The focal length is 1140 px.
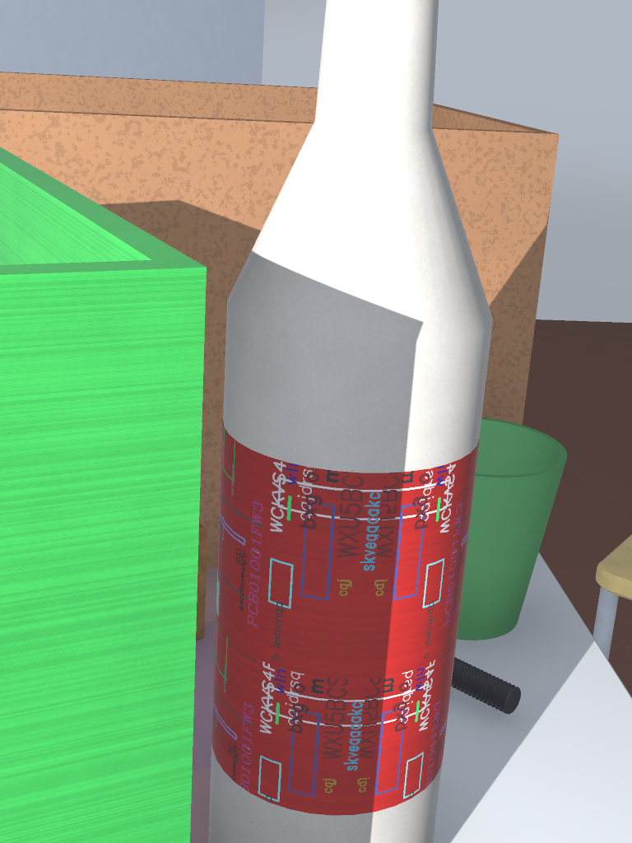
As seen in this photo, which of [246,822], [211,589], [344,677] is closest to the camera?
[344,677]

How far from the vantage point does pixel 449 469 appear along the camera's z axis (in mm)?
314

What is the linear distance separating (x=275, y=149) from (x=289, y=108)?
0.982 feet

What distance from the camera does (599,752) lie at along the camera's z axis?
0.445 meters

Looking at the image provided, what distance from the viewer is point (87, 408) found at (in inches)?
7.89

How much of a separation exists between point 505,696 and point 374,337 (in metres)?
0.221

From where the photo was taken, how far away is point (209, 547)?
570 millimetres

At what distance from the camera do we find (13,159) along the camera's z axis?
1.071 feet

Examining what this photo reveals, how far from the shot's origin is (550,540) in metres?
2.893

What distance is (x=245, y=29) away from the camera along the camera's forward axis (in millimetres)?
5557

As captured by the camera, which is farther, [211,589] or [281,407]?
[211,589]

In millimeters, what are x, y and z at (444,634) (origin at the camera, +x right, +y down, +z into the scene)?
(38, 63, 337)

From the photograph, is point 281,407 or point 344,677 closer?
point 281,407

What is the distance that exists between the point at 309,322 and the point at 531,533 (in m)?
0.245

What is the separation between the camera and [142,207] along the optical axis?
19.92 inches

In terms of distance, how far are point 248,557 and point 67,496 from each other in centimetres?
12.5

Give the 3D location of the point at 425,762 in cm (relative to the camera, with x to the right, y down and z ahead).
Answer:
(3.3, 10.5, 34.8)

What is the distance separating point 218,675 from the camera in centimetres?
35.2

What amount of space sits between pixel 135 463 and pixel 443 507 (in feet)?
0.426

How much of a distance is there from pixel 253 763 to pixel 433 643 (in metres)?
0.066

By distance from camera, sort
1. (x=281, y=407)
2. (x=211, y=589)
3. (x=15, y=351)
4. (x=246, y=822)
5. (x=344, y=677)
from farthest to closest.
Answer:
1. (x=211, y=589)
2. (x=246, y=822)
3. (x=344, y=677)
4. (x=281, y=407)
5. (x=15, y=351)

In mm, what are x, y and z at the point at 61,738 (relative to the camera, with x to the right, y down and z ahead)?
(-49, 61, 220)

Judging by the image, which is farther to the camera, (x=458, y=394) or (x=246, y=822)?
(x=246, y=822)
